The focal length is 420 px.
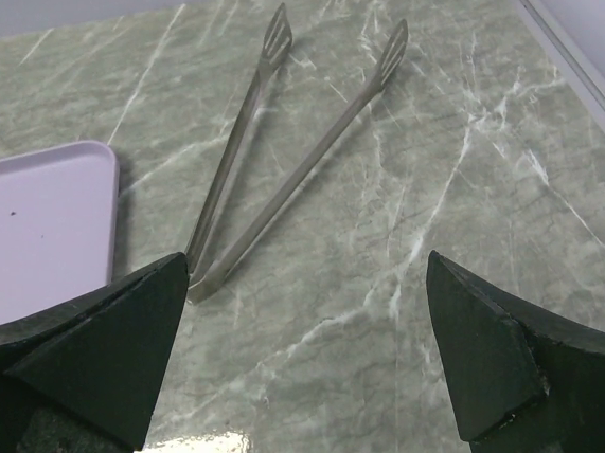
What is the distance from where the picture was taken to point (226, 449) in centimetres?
21.7

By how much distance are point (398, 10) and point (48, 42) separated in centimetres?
37.3

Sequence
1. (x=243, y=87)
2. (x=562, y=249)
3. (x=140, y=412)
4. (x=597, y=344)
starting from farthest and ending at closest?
(x=243, y=87), (x=562, y=249), (x=140, y=412), (x=597, y=344)

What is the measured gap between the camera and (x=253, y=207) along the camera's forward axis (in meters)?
0.30

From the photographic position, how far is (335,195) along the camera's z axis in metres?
0.29

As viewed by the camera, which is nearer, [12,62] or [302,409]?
[302,409]

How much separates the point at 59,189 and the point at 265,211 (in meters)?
0.17

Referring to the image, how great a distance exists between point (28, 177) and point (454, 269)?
0.34 metres

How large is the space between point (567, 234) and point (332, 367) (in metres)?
0.17

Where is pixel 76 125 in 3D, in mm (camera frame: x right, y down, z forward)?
(-199, -89, 370)

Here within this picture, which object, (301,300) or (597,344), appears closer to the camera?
(597,344)

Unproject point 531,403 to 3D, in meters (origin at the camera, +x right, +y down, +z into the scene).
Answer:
(0.042, 0.032, 0.075)

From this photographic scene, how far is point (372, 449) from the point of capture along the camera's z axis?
208 mm

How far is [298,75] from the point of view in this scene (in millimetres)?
367

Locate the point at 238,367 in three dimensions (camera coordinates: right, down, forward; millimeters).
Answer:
(-36, 80, 238)

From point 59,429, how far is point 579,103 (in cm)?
37.1

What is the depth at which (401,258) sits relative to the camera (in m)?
0.26

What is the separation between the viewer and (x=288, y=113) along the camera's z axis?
0.34m

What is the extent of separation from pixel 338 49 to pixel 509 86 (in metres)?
0.15

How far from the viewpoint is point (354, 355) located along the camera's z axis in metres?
0.23

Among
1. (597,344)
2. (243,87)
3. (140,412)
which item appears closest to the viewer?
(597,344)

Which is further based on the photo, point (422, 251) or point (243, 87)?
point (243, 87)

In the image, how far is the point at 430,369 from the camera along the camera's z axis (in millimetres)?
223
